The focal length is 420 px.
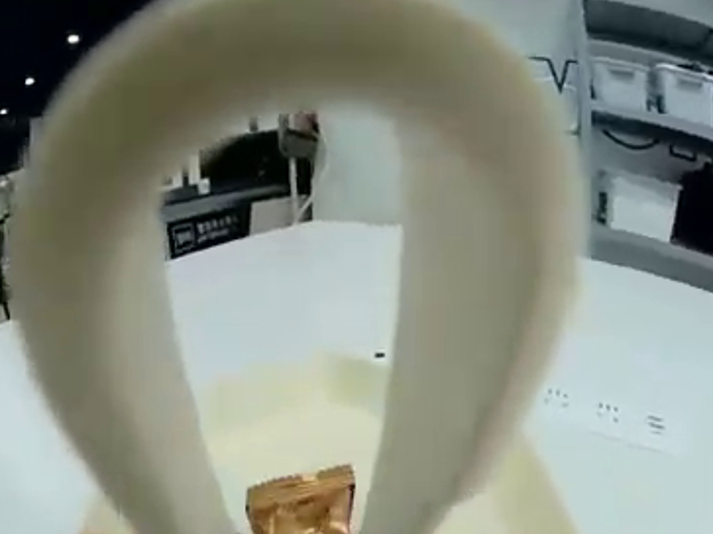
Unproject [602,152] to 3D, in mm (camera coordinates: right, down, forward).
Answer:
(1412, -722, 2028)

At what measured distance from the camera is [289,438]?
219 millimetres

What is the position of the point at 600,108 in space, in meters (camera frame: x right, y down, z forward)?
(1.187, -0.820, 1.664)

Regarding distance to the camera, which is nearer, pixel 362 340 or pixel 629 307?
pixel 362 340

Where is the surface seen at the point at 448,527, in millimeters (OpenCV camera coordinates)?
(46, 115, 159)

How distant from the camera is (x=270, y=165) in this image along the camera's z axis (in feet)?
9.393

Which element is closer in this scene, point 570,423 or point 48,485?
point 48,485

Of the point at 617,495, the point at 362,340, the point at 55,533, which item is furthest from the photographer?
the point at 362,340

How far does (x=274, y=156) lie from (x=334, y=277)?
2.499 meters

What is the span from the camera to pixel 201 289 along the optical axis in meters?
0.506

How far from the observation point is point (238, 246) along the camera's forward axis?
0.746m

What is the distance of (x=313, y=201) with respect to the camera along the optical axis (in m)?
3.153

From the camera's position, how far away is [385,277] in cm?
56.1

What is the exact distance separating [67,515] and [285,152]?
279.3 centimetres

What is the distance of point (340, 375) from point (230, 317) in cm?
19.7

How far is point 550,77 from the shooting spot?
2.099 m

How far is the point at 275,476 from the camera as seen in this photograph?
190 mm

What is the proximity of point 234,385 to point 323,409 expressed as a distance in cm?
5.8

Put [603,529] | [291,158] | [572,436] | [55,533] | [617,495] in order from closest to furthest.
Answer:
[55,533] < [603,529] < [617,495] < [572,436] < [291,158]

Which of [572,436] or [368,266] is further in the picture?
[368,266]

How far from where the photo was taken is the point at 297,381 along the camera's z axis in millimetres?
263

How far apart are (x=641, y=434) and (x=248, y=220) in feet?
7.915
